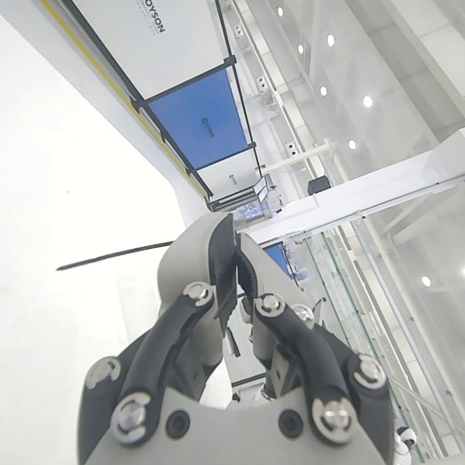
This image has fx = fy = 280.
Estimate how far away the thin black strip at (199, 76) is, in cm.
234.5
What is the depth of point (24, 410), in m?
0.202
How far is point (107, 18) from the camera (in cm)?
173.1
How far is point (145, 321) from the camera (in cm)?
40.4
